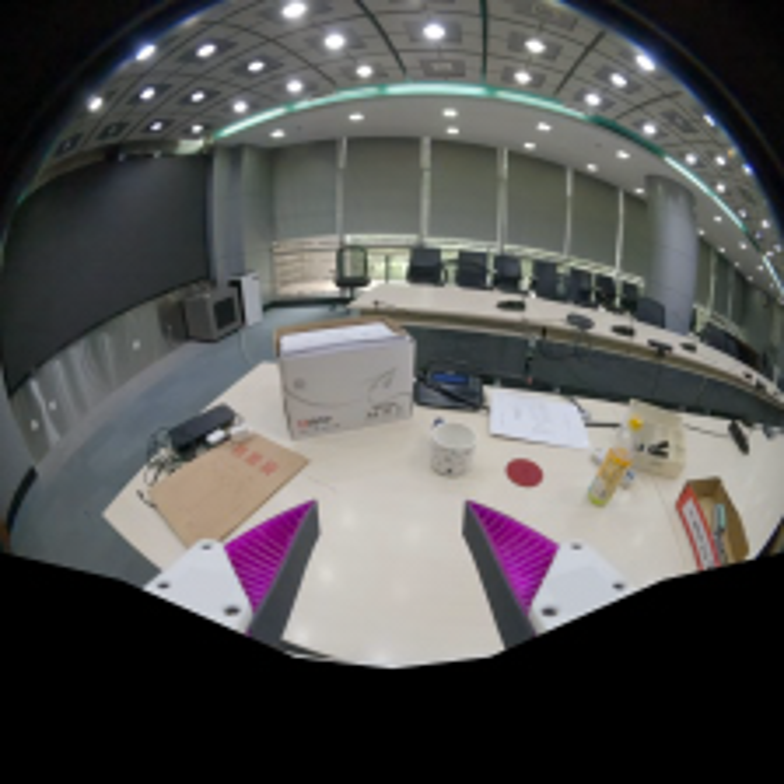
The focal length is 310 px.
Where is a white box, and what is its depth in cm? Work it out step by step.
Location: (344, 372)
Edges: (281, 388), (409, 369)
Size in the image = sqrt((409 - 281)^2 + (388 - 369)^2) = 129 px
Actual size ≈ 30.1 cm
Distance = focal length * actual size / size in the image = 310 * 30.1 / 129 = 72.3 cm
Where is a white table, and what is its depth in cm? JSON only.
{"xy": [386, 526], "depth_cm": 51.2}
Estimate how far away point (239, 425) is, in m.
0.71
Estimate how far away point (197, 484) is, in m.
0.55
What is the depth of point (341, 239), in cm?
478.1
